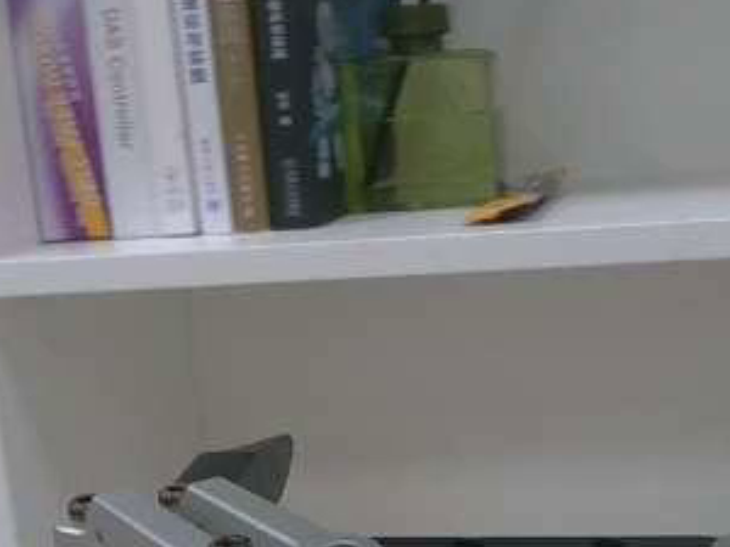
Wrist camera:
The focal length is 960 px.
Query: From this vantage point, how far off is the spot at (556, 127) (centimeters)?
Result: About 65.4cm.
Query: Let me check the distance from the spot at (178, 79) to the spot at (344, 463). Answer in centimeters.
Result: About 34.3cm.
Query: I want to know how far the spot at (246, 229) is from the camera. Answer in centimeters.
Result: About 51.8cm.
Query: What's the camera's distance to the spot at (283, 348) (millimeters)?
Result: About 730mm.
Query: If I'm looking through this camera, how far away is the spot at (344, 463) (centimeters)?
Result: About 73.6cm.
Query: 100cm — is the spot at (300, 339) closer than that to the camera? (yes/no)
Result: Yes.
